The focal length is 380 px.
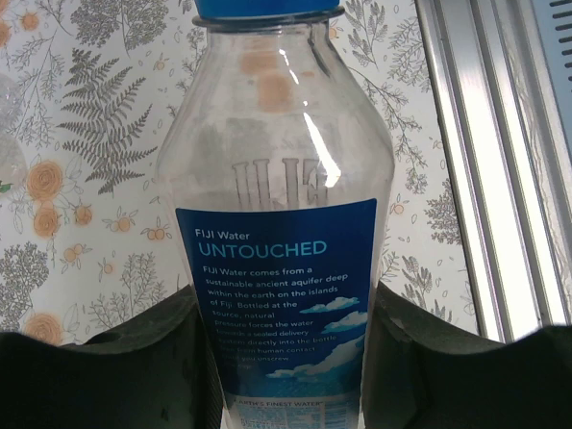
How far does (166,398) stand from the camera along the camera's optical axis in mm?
68

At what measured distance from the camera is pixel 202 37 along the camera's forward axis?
36.2cm

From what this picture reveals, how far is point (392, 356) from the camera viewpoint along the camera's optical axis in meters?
0.076

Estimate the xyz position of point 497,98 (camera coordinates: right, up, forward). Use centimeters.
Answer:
(17.6, 9.6, 31.1)

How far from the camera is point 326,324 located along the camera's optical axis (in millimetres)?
88

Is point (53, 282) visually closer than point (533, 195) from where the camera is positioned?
No

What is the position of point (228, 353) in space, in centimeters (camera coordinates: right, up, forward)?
(-1.5, -3.5, 9.4)

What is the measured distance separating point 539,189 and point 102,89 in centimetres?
40.4

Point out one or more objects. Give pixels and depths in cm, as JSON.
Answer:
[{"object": "bottle", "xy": [283, 211], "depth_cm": 7.2}]

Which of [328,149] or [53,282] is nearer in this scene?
[328,149]

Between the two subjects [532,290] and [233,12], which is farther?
[532,290]

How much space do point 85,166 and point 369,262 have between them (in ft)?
1.166

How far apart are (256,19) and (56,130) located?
0.380 m

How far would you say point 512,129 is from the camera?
306mm

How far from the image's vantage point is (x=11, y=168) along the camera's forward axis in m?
0.375

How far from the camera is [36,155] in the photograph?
0.373 meters

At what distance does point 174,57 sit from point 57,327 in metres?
0.277

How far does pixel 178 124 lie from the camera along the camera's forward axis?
0.082 m
